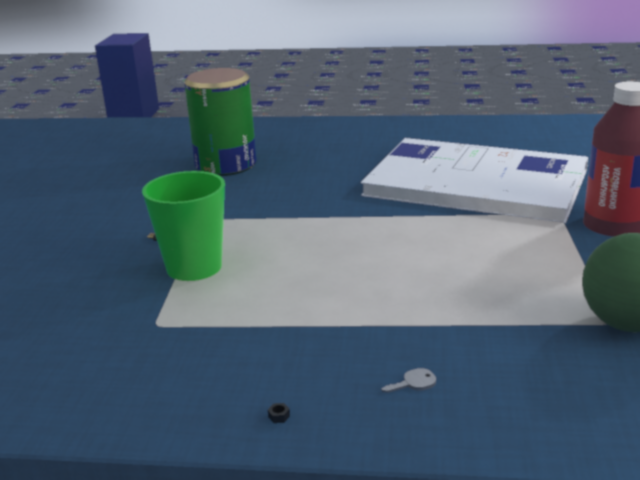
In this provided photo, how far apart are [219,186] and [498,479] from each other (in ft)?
1.174

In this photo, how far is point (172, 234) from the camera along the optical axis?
68.1 cm

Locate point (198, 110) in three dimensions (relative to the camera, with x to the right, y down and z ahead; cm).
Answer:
(-13.6, -14.5, 89.5)

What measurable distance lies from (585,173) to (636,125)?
18.4cm

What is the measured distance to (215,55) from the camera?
200.44 inches

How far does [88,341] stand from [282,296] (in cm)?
16.1

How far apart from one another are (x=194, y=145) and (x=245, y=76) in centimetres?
10.0

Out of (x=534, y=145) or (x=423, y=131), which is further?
(x=423, y=131)

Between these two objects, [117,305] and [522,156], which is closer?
[117,305]

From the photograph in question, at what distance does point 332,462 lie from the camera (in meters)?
0.494

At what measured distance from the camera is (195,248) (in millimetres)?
689

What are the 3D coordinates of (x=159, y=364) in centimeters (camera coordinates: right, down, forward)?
(-12.0, 9.3, 59.7)

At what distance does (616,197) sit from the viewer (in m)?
0.730

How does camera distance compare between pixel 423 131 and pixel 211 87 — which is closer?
pixel 211 87

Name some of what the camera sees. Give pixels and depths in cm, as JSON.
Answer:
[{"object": "cup", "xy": [188, 222], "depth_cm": 67.3}, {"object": "nut", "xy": [278, 412], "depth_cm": 53.9}]

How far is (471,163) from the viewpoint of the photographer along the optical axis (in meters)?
0.886

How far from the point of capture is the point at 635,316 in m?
0.571

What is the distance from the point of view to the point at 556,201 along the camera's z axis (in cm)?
78.6
